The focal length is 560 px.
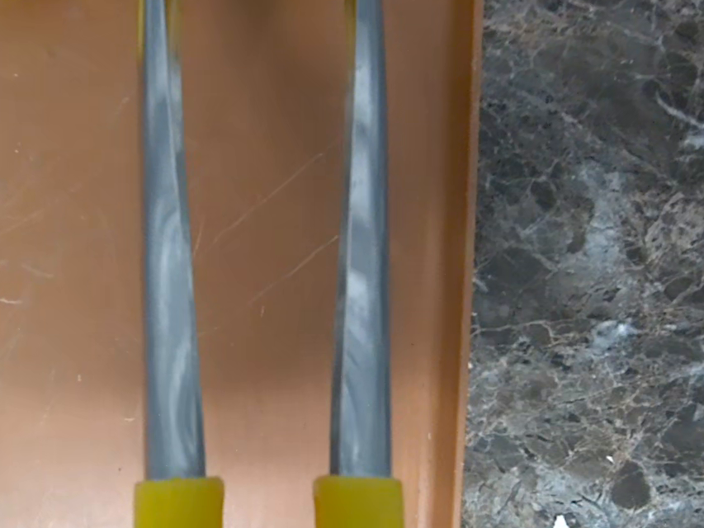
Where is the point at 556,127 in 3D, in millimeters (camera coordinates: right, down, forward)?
(70, -42, 222)

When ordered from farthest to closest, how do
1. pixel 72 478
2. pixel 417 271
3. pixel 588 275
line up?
pixel 588 275
pixel 417 271
pixel 72 478

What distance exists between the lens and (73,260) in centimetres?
17.0

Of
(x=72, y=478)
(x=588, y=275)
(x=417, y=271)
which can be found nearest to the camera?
(x=72, y=478)

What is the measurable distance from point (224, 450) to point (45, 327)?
0.069 m

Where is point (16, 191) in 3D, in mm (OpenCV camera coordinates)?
(-106, -21, 167)

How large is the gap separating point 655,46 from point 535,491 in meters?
0.155

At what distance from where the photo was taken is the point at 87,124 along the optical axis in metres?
0.175

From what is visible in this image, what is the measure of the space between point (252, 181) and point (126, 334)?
0.063 meters

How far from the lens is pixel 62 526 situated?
16.1 cm

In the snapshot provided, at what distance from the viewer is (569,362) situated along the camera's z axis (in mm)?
216

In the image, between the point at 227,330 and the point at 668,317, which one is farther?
the point at 668,317

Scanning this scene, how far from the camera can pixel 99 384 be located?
16.8 centimetres

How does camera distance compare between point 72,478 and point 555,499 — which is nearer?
point 72,478

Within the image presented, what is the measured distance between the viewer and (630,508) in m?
0.218

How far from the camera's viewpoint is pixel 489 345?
209 mm

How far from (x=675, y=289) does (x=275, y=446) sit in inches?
6.24

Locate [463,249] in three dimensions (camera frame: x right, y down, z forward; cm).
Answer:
(3.7, -0.3, 20.4)

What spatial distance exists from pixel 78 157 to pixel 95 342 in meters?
0.055

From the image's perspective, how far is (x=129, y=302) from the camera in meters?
0.173

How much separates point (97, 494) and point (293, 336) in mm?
82

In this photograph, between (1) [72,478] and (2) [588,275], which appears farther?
(2) [588,275]

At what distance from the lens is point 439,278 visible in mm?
202
